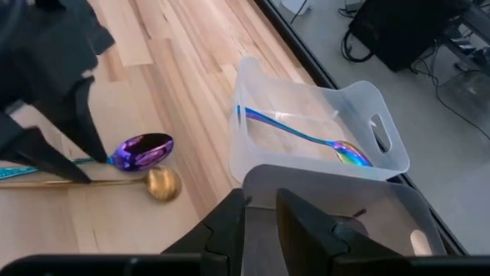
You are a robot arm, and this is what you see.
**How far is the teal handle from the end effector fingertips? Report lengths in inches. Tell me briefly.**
10.7 inches in a straight line.

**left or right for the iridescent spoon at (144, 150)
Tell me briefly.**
Going by the photo, left.

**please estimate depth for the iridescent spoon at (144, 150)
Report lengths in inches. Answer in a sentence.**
It's about 11.1 inches away.

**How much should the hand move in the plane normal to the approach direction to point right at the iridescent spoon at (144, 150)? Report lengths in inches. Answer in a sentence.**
The gripper should go 4.3 inches to the left and 1.7 inches down.

